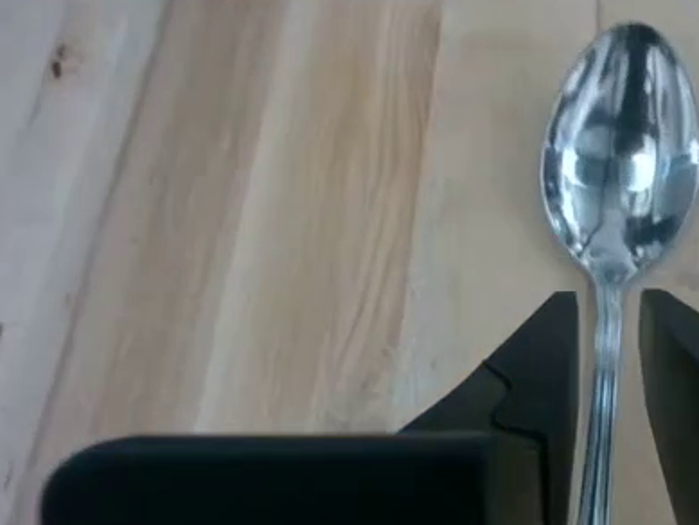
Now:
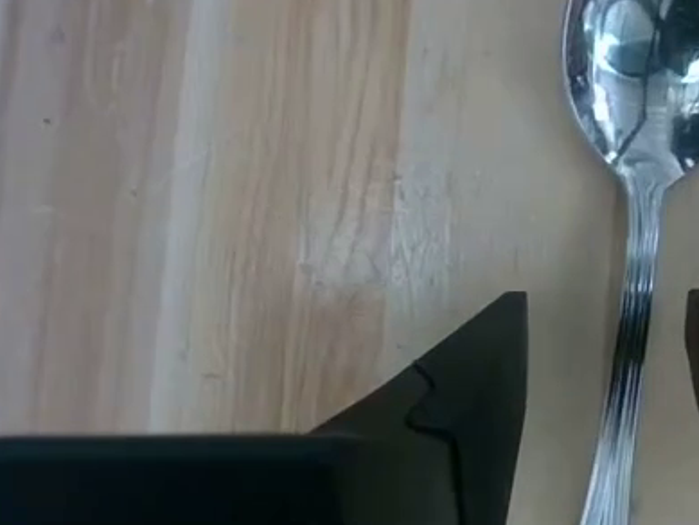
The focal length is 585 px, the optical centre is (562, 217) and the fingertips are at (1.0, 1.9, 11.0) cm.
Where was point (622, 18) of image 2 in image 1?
[583, 143]
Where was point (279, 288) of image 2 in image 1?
[306, 372]
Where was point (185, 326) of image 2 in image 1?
[222, 406]
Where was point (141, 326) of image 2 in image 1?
[184, 407]
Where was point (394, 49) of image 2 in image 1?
[410, 179]
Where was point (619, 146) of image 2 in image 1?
[583, 241]
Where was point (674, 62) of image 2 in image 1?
[625, 175]
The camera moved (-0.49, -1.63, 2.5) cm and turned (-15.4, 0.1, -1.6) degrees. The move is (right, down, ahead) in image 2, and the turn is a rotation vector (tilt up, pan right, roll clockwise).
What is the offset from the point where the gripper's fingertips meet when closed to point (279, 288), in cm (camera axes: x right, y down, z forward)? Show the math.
Same point in image 1: (306, 372)
Lens distortion: small
With the camera's turn undone = (306, 372) rotated by (15.4, -0.1, 1.6) degrees = (311, 204)
Shift in y = 204 - 288 = -84 px
Pixels from centre = 204 - 217 = -13 px
Depth = (focal length × move down - pixels from centre × move ahead) / shift = (585 × (-1.63) - (-13) × 2.5) / (-84) = (-953.55 - (-32.5)) / (-84) = -921.05 / (-84) = 11.0 cm
Right of the camera = (x - centre x) × depth / focal length = (279 - 562) × 11.0 / 585 = -5.3 cm
Down from the camera = (y - centre y) × depth / focal length = (288 - 217) × 11.0 / 585 = 1.3 cm
From the fingertips = (right, down, depth) - fingertips = (-5.3, 1.3, 11.0) - (1.0, 1.9, 11.0) = (-6.3, -0.6, 0.0) cm
Would closing now pinch that exact spot? no
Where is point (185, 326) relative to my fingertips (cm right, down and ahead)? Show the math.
Same point in image 1: (222, 406)
Lens distortion: small
With the camera's turn undone = (222, 406) rotated by (15.4, -0.1, 1.6) degrees = (233, 234)
Shift in y = 234 - 326 = -92 px
Pixels from centre = 234 - 217 = 17 px
Depth = (focal length × move down - pixels from centre × move ahead) / shift = (585 × (-1.63) - 17 × 2.5) / (-92) = (-953.55 - 42.5) / (-92) = -996.05 / (-92) = 10.8 cm
Right of the camera = (x - centre x) × depth / focal length = (185 - 562) × 10.8 / 585 = -7.0 cm
Down from the camera = (y - centre y) × depth / focal length = (326 - 217) × 10.8 / 585 = 2.0 cm
From the fingertips = (right, down, depth) - fingertips = (-7.0, 2.0, 10.8) - (1.0, 1.9, 11.0) = (-8.0, 0.1, -0.2) cm
Would closing now pinch that exact spot? no
